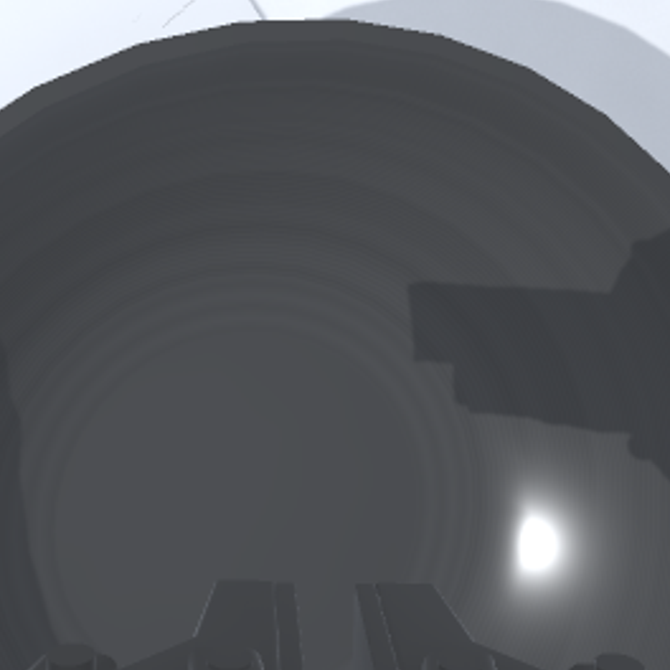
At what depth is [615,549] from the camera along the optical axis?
217 mm

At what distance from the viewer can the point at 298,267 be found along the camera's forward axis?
20.5 centimetres

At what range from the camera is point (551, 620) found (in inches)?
8.73

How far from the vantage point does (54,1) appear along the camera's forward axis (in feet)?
0.622

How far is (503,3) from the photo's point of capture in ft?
0.732

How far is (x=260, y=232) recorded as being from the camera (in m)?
0.197

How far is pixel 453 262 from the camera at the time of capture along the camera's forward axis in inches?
8.08

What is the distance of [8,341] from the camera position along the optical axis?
0.595ft
